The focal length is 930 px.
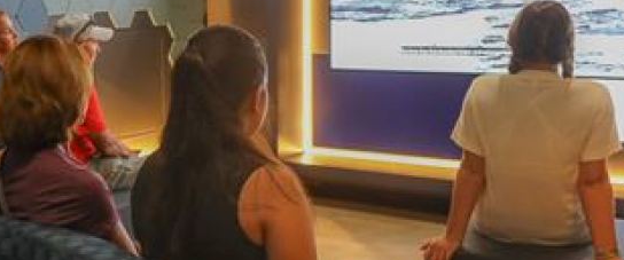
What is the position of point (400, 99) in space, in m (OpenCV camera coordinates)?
(0.44, -0.15, 4.81)

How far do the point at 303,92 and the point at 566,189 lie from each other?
8.64ft

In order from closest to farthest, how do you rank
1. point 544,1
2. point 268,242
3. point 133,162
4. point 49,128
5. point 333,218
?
1. point 268,242
2. point 49,128
3. point 544,1
4. point 133,162
5. point 333,218

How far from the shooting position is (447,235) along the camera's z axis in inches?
110

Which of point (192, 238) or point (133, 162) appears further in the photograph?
point (133, 162)

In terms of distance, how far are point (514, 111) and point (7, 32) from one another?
6.49 ft

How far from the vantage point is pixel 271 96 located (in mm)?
5133

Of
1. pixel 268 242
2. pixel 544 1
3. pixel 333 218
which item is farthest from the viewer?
pixel 333 218

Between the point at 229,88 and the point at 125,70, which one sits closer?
the point at 229,88

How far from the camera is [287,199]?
1617mm

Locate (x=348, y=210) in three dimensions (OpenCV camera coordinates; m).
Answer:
(0.18, 0.42, 4.90)

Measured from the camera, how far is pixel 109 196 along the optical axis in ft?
6.72

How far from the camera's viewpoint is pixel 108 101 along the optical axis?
16.7 ft

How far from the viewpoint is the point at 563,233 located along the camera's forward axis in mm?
2721

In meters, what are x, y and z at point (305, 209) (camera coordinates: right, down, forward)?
(-0.01, 0.14, 1.64)

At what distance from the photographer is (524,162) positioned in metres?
2.62

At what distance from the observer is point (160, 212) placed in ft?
5.48

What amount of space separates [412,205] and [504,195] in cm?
210

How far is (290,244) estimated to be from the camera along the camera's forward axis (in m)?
1.61

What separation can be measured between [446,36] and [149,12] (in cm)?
171

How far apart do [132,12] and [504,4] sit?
6.56 ft

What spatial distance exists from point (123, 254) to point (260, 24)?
3.69 metres

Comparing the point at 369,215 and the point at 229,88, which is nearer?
the point at 229,88
